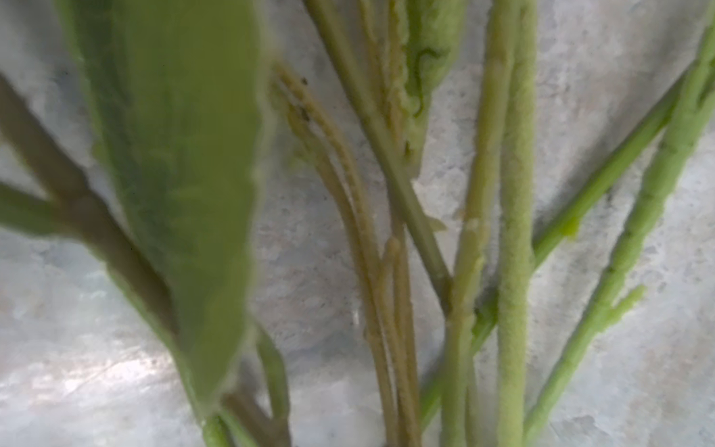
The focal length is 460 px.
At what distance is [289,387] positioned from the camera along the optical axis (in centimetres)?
11.1

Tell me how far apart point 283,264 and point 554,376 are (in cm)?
7.9

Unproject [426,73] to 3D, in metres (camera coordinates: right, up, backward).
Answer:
(0.012, 0.026, -0.083)

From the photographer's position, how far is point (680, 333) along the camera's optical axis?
0.137m

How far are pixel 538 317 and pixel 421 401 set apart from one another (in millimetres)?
37

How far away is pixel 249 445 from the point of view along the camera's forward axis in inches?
4.46

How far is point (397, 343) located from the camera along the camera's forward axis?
109 mm

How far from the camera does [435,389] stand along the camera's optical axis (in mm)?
120

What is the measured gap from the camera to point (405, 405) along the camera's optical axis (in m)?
0.113

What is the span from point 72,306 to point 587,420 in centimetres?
14.1

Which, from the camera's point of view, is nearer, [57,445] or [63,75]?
[63,75]

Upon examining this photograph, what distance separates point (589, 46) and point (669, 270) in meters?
0.065

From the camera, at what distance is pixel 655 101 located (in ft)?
0.363

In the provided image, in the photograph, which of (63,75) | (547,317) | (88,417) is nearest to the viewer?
(63,75)

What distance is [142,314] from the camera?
0.096 metres

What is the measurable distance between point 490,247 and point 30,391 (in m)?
0.107

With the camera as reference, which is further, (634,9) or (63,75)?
(634,9)

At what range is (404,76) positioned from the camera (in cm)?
8.7

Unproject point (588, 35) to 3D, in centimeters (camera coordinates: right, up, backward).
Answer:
(5.1, 3.9, -10.2)

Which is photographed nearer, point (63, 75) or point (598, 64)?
point (63, 75)

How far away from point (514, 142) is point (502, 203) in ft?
0.042

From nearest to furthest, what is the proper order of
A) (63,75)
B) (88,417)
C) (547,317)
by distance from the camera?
(63,75)
(88,417)
(547,317)

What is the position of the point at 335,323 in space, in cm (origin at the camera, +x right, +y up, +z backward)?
(-0.6, -2.2, -10.9)
